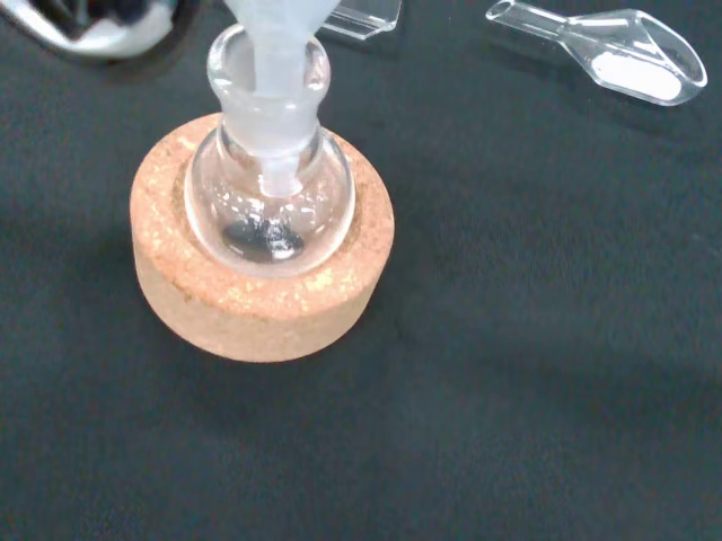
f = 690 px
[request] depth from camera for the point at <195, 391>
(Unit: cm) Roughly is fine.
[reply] roughly 20 centimetres
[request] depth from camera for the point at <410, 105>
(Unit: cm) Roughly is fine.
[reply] roughly 29 centimetres
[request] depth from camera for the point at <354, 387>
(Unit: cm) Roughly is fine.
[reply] roughly 21 centimetres
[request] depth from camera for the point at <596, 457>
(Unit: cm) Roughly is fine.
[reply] roughly 22 centimetres
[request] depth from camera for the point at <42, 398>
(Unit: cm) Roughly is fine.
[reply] roughly 19 centimetres
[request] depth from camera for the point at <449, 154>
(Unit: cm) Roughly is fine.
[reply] roughly 28 centimetres
